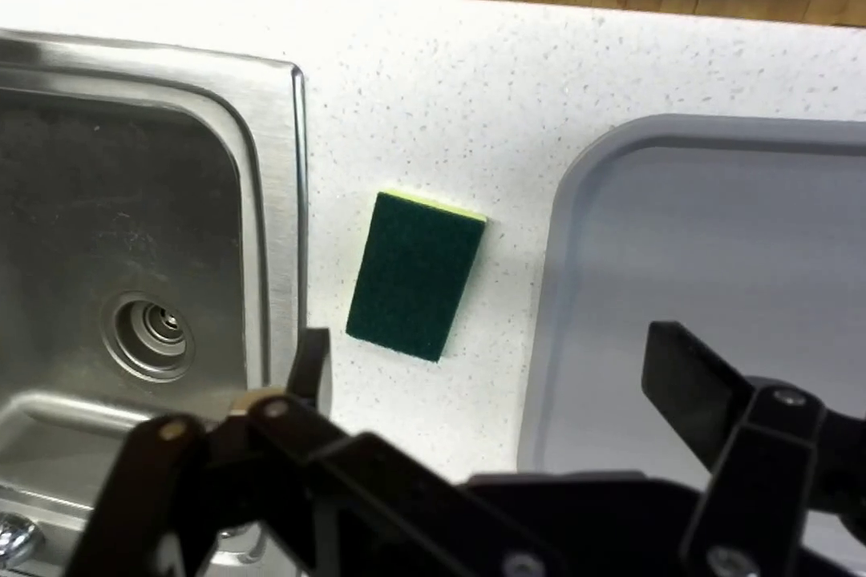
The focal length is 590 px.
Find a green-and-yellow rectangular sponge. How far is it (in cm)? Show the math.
Position in the image: (424, 233)
Edge pixels: (362, 259), (463, 290)
Span in pixels = sqrt((463 - 362)^2 + (290 - 259)^2) = 106 px
True span ≈ 6.9 cm
Depth = focal length * true span / span in pixels = 590 * 6.9 / 106 = 38.4 cm
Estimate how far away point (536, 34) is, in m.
0.33
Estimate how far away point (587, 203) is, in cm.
35.3
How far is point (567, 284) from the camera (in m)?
0.38
